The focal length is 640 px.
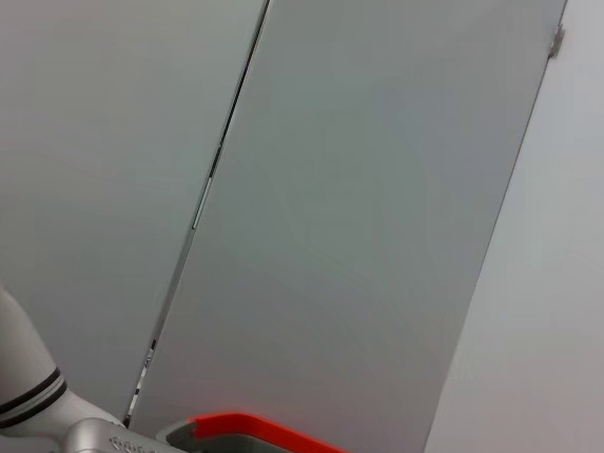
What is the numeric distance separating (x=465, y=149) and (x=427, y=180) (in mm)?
72

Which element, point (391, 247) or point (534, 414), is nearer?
point (534, 414)

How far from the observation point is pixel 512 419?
0.75m

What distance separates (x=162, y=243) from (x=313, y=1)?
0.36 meters

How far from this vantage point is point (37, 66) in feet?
2.43

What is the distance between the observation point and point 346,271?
839mm

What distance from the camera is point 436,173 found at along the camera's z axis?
867 mm

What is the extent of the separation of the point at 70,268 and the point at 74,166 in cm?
11.8

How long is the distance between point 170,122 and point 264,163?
12.4cm

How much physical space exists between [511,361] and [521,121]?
1.110ft

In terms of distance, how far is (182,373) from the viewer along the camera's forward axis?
791 mm

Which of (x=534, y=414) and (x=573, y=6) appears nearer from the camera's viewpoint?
(x=534, y=414)

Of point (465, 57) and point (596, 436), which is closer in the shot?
point (596, 436)

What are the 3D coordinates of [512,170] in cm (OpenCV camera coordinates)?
(29.7, -7.9, 89.7)

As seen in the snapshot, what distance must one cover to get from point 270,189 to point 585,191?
383mm

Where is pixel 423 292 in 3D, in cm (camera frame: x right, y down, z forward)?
(16.5, 9.0, 86.8)

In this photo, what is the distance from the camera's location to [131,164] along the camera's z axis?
76.9 cm

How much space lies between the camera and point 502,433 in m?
0.76

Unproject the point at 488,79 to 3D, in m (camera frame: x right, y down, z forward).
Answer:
(0.257, -0.203, 0.883)

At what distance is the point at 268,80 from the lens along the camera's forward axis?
80.5 cm

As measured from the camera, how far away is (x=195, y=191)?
0.79 metres
